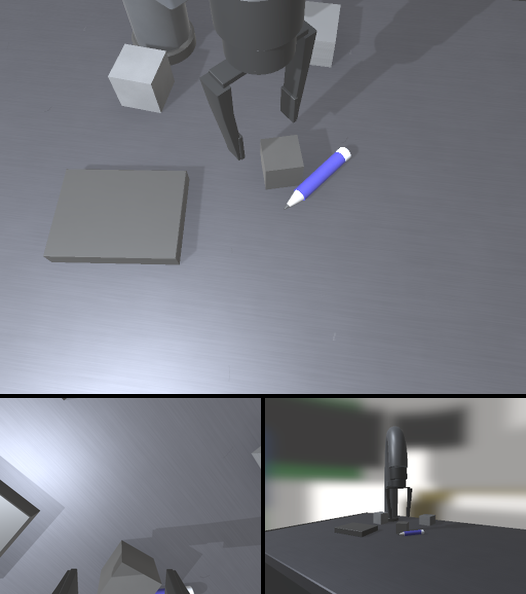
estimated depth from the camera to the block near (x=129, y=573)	0.163 m
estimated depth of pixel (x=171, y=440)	0.183 m
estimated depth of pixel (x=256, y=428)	0.185 m
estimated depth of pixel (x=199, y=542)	0.209 m
